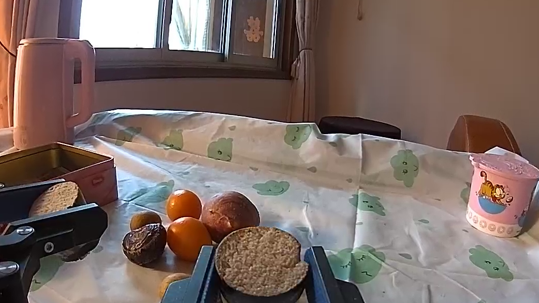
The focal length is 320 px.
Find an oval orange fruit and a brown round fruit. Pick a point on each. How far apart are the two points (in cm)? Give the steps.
Oval orange fruit: at (188, 232), depth ~ 24.0 cm
Brown round fruit: at (228, 212), depth ~ 25.0 cm
Difference in the image plane ~ 3.4 cm
Depth difference = 25.0 - 24.0 = 1.0 cm
Total distance = sqrt(difference in the image plane**2 + depth difference**2) = sqrt(3.4**2 + 1.0**2) = 3.5 cm
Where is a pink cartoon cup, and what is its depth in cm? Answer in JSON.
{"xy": [504, 181], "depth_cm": 28.4}
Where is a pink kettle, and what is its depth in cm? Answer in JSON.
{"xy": [44, 71], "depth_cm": 46.4}
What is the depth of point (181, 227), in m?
0.242
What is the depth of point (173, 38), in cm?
164.3
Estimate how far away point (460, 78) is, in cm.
197.4
